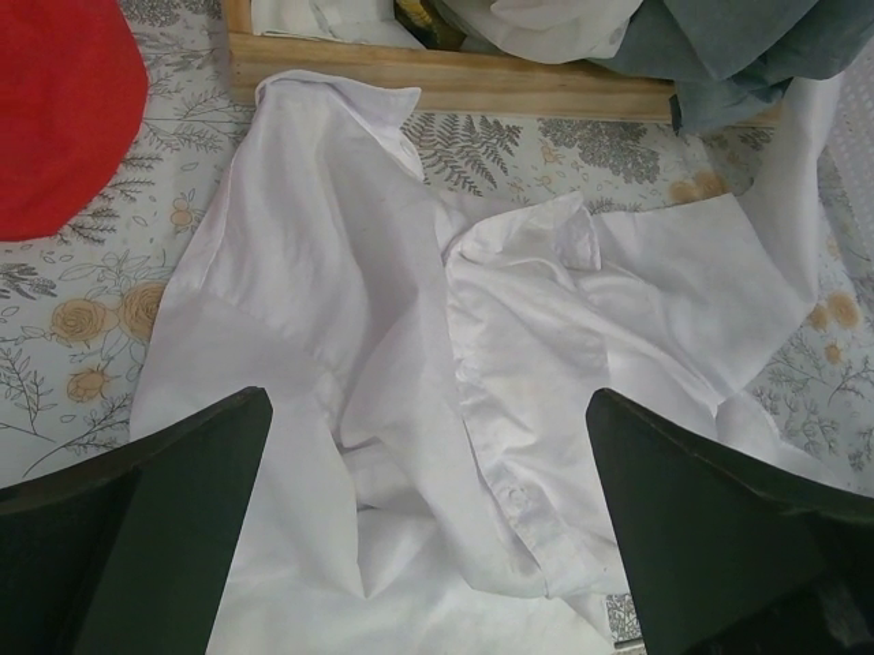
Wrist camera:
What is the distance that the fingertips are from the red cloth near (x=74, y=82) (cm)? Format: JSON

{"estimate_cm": 32.0}

